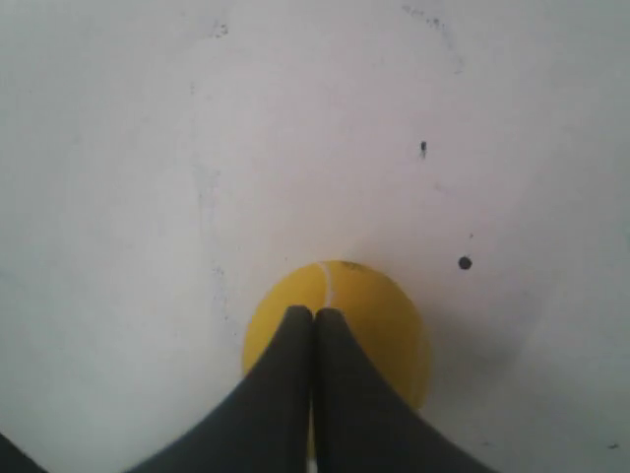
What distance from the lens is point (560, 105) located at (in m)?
0.162

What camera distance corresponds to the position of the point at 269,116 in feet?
0.646

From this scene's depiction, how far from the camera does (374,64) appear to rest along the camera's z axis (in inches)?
7.16

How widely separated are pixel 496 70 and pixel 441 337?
0.096 metres

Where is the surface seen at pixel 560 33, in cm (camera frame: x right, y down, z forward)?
(8.1, -6.1, 16.1)

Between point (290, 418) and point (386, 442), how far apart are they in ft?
0.047

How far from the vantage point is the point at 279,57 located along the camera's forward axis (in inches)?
7.65

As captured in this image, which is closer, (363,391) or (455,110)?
(363,391)

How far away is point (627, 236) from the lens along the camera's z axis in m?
0.158

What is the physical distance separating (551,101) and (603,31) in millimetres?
26

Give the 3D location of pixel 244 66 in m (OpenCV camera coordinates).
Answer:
(-0.028, -0.062, 0.200)

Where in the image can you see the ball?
(386,313)

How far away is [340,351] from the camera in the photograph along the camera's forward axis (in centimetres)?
9.4

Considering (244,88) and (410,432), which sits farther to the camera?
(244,88)

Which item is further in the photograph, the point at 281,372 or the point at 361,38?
the point at 361,38

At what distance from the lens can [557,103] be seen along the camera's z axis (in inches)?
6.38

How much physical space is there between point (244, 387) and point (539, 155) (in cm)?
13.1

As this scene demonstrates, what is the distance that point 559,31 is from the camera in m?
0.161
